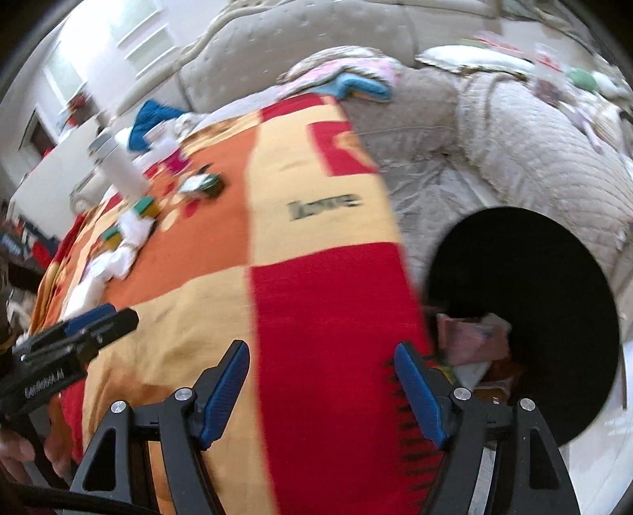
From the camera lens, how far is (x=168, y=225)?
26.8cm

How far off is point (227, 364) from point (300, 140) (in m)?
0.276

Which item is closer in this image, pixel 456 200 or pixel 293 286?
pixel 293 286

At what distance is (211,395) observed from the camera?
0.069 meters

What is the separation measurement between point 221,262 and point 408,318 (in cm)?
14.5

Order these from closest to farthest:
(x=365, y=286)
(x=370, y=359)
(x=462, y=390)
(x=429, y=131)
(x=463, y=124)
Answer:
(x=462, y=390)
(x=370, y=359)
(x=365, y=286)
(x=463, y=124)
(x=429, y=131)

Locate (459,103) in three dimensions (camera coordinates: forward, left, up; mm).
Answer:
(735, -579, 651)

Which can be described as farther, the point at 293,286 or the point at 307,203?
the point at 307,203

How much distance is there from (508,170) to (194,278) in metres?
0.898

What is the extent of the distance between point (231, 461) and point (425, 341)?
0.423 feet

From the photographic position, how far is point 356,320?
13.3 centimetres

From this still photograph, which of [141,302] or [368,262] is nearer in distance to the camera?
[368,262]

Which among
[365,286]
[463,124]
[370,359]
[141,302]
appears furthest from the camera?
[463,124]

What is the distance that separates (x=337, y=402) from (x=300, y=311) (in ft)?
0.190

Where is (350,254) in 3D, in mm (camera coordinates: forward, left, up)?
(162, -23, 2)

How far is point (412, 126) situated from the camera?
2.829 ft

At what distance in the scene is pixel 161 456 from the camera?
3.97 inches

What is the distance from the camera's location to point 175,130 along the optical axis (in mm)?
1092

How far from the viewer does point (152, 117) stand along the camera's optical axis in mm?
1242

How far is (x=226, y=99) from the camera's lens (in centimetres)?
125.6

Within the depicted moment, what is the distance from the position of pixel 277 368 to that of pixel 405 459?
3.30 inches

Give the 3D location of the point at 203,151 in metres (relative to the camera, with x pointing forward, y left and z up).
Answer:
(0.401, 0.212, 0.206)

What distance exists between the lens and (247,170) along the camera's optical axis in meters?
0.270
